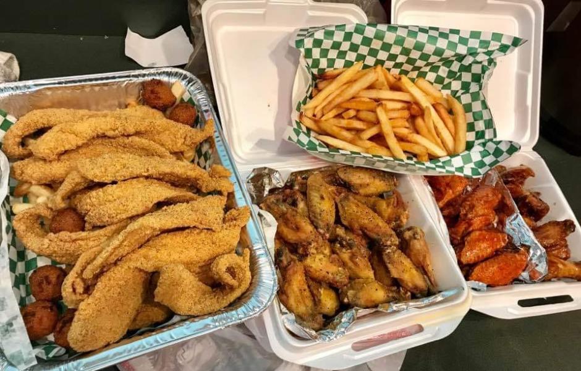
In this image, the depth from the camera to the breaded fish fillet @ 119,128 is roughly 58 cm.
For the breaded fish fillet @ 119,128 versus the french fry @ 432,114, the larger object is the breaded fish fillet.
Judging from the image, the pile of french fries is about 20 cm long.
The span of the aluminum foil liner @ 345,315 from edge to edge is 18 cm.
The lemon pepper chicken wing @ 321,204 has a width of 3 cm.
